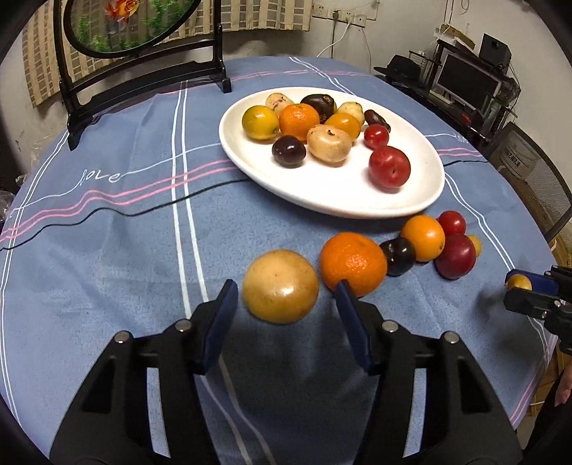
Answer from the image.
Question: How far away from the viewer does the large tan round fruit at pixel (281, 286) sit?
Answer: 11.6 cm

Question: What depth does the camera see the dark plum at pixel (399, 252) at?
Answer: 13.8 cm

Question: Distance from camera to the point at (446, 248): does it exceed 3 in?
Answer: yes

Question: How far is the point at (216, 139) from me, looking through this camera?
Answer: 23.6 cm

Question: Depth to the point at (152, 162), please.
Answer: 21.1 cm

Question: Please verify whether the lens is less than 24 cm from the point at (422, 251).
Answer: yes

